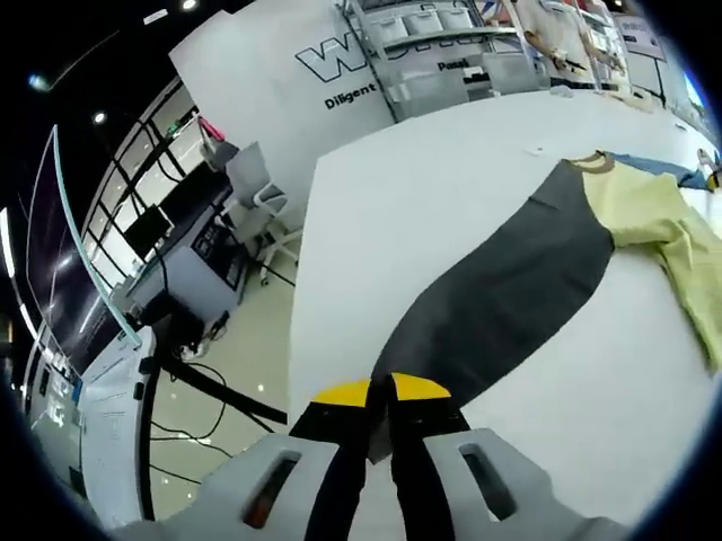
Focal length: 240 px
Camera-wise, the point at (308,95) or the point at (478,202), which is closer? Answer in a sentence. The nearer one is the point at (478,202).
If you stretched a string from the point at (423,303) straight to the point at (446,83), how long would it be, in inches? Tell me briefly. Estimated: 74.6 inches.
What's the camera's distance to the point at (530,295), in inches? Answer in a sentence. That's 6.8 inches.
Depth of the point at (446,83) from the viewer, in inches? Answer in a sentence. It's about 52.2 inches away.
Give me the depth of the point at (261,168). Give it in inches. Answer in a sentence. It's 62.1 inches away.
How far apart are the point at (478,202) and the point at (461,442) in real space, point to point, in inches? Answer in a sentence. It's about 11.8 inches.
